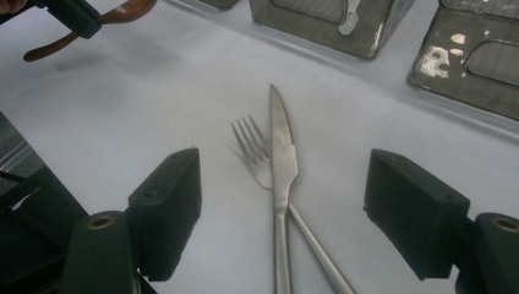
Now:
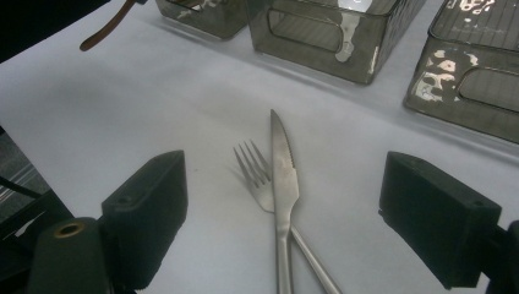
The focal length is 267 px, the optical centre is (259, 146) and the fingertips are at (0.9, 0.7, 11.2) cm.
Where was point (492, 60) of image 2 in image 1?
[504, 32]
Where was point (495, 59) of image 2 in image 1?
[507, 31]
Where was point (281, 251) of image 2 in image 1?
[278, 228]
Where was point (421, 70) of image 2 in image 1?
[428, 43]
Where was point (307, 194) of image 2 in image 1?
[306, 171]
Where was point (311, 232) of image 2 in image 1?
[309, 208]
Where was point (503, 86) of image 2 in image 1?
[514, 60]
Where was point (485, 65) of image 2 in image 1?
[497, 38]
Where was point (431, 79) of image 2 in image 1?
[438, 53]
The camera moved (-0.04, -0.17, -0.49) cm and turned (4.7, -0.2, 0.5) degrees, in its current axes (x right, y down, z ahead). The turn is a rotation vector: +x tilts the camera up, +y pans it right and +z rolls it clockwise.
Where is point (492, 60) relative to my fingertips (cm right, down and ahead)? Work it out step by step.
In image 1: (504, 32)
Lens distortion: small
Without the rotation = (504, 32) rotated by (-4.7, 0.2, -0.5) degrees = (497, 55)
Parallax in x = 497 - 492 = 5 px, too small to triangulate
Depth by eye ≈ 17.8 cm
Right of the camera ≈ 15.7 cm
Down from the camera ≈ -5.8 cm
Offset = (right, down, depth) - fingertips = (15.7, -5.8, 17.8) - (0.9, 0.7, 11.2) = (14.8, -6.5, 6.6) cm
Would closing now pinch that exact spot? no
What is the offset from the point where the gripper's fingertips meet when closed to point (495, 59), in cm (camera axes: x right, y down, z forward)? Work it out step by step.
In image 1: (507, 31)
Lens distortion: small
Without the rotation = (507, 31) rotated by (-4.7, 0.2, -0.5) degrees = (500, 54)
Parallax in x = 500 - 495 = 5 px, too small to triangulate
Depth by eye ≈ 17.7 cm
Right of the camera ≈ 15.8 cm
Down from the camera ≈ -5.9 cm
Offset = (right, down, depth) - fingertips = (15.8, -5.9, 17.7) - (0.9, 0.7, 11.2) = (14.9, -6.6, 6.5) cm
Would closing now pinch that exact spot? no
